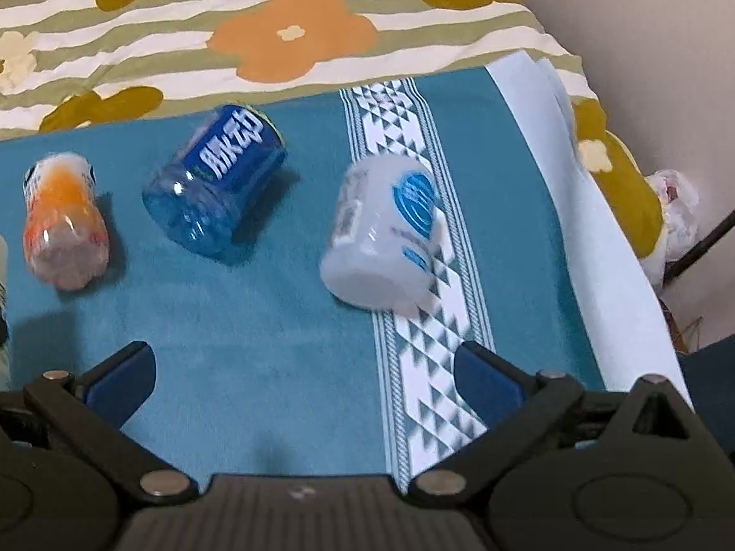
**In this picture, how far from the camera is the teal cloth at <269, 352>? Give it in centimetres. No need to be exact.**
27 centimetres.

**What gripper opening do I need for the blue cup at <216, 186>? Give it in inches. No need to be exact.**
2 inches.

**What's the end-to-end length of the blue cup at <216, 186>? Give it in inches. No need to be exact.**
4 inches.

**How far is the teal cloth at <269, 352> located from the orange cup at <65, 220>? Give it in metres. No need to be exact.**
0.15 metres.

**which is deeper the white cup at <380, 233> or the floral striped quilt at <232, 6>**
The floral striped quilt.

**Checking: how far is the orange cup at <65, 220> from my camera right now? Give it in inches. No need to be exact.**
10 inches.

